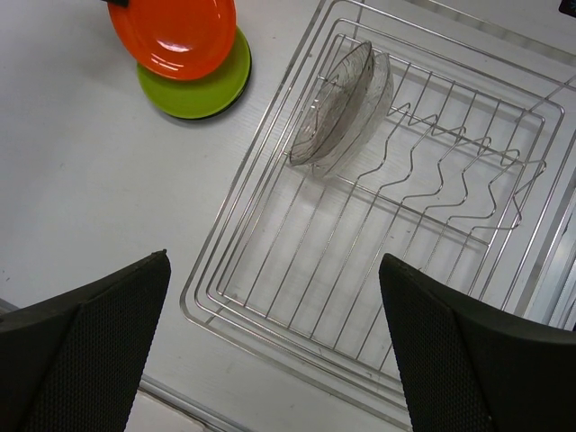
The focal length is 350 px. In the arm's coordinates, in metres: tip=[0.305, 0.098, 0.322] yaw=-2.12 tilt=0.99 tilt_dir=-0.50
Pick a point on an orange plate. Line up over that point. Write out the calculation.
Orange plate: at (181, 40)
Going straight down, the gripper lands at: (301, 257)
Gap right in the image ≈ -0.149 m
Gap up in the image ≈ 0.271 m
Image right, in the arm's axes = (cos(yaw), sin(yaw)) = (cos(-2.12), sin(-2.12)) = (-0.522, -0.853)
Image up, in the arm's axes = (-sin(yaw), cos(yaw)) = (0.853, -0.522)
Move = gap right × image right + gap up × image up = -0.149 × (-0.522, -0.853) + 0.271 × (0.853, -0.522) = (0.309, -0.014) m
Goal = tip + move = (0.305, 0.098) + (0.309, -0.014) = (0.614, 0.084) m
Distance to move = √(0.309² + (-0.014)²) = 0.309 m
Lined up already (within 0.02 m)? 0.309 ≥ 0.02, so no
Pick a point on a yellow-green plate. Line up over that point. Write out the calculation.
Yellow-green plate: at (202, 98)
Going straight down, the gripper lands at: (301, 257)
Gap right in the image ≈ -0.131 m
Gap up in the image ≈ 0.210 m
Image right, in the arm's axes = (cos(yaw), sin(yaw)) = (cos(-2.12), sin(-2.12)) = (-0.522, -0.853)
Image up, in the arm's axes = (-sin(yaw), cos(yaw)) = (0.853, -0.522)
Move = gap right × image right + gap up × image up = -0.131 × (-0.522, -0.853) + 0.210 × (0.853, -0.522) = (0.248, 0.002) m
Goal = tip + move = (0.305, 0.098) + (0.248, 0.002) = (0.553, 0.100) m
Distance to move = √(0.248² + 0.002²) = 0.248 m
Lined up already (within 0.02 m)? 0.248 ≥ 0.02, so no
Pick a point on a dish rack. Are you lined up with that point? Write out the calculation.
Dish rack: at (451, 186)
Going straight down, the gripper lands at: (301, 257)
Gap right in the image ≈ 0.192 m
Gap up in the image ≈ 0.091 m
Image right, in the arm's axes = (cos(yaw), sin(yaw)) = (cos(-2.12), sin(-2.12)) = (-0.522, -0.853)
Image up, in the arm's axes = (-sin(yaw), cos(yaw)) = (0.853, -0.522)
Move = gap right × image right + gap up × image up = 0.192 × (-0.522, -0.853) + 0.091 × (0.853, -0.522) = (-0.023, -0.211) m
Goal = tip + move = (0.305, 0.098) + (-0.023, -0.211) = (0.282, -0.113) m
Distance to move = √((-0.023)² + (-0.211)²) = 0.212 m
Lined up (within 0.02 m)? 0.212 ≥ 0.02, so no
